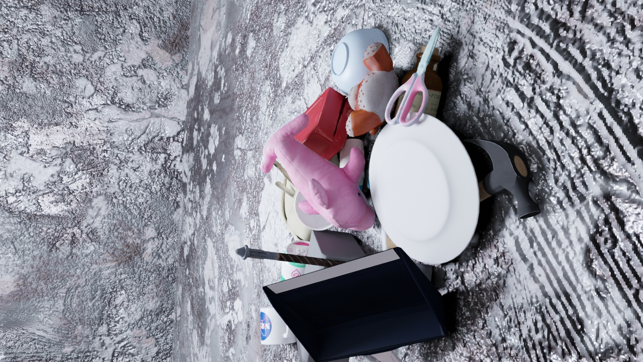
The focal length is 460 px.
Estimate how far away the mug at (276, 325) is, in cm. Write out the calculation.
Edges: (272, 307), (272, 345)
Real span across the view ≈ 9.7 cm
Span in pixels = 345 − 307 = 38 px
Distance from the camera = focal length × real span / span in pixels = 460 × 9.7 / 38 = 117.4 cm
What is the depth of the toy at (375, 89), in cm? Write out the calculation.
Edges: (385, 45), (349, 136)
Real span across the view ≈ 17.6 cm
Span in pixels = √((385 − 349)² + (136 − 45)²) = 98 px
Distance from the camera = focal length × real span / span in pixels = 460 × 17.6 / 98 = 82.6 cm
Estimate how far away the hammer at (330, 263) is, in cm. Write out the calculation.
Edges: (235, 250), (432, 273)
Real span across the view ≈ 31.2 cm
Span in pixels = √((432 − 235)² + (273 − 250)²) = 198 px
Distance from the camera = focal length × real span / span in pixels = 460 × 31.2 / 198 = 72.5 cm
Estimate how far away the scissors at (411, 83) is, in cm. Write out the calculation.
Edges: (439, 30), (384, 116)
Real span across the view ≈ 15.9 cm
Span in pixels = √((439 − 384)² + (116 − 30)²) = 102 px
Distance from the camera = focal length × real span / span in pixels = 460 × 15.9 / 102 = 71.7 cm
